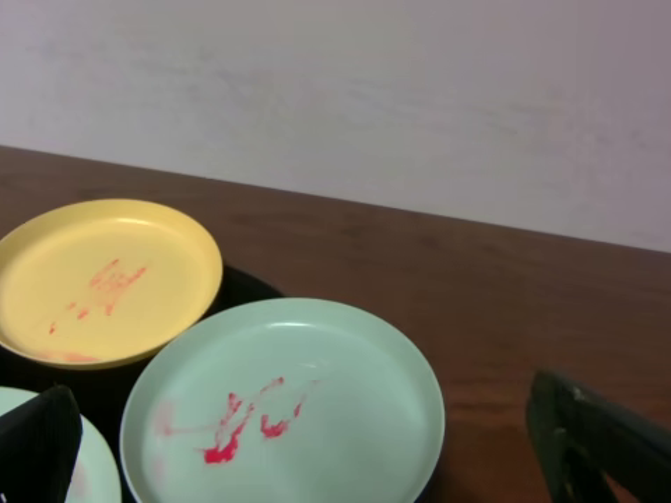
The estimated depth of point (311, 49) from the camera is 52 centimetres.
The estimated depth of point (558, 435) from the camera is 9 centimetres.
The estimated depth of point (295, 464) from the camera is 25 centimetres.
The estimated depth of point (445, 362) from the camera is 37 centimetres.
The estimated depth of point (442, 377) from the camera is 36 centimetres.
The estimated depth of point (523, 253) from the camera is 56 centimetres.
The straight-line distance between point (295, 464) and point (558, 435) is 19 centimetres.
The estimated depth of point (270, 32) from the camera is 51 centimetres.
